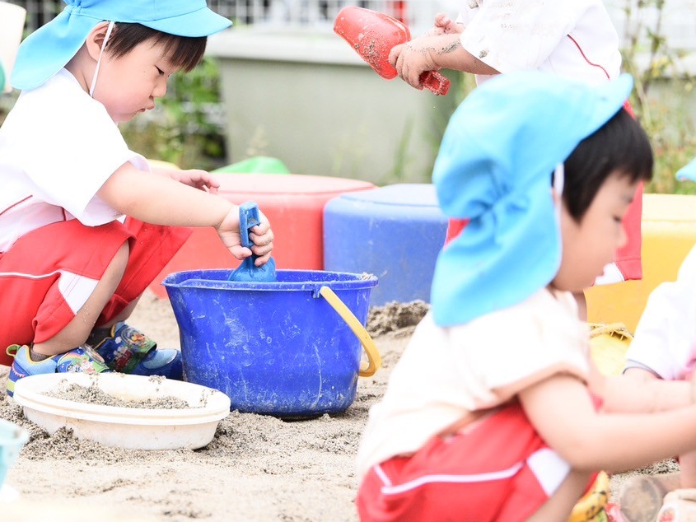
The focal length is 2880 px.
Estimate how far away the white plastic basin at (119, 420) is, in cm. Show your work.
Opposite edges: (13, 394), (226, 416)
Physical span: about 38.3 cm
Span in pixels = sqrt((226 - 13)^2 + (416 - 394)^2) = 214 px
Depth = focal length * physical span / span in pixels = 2880 * 38.3 / 214 = 515.4 cm
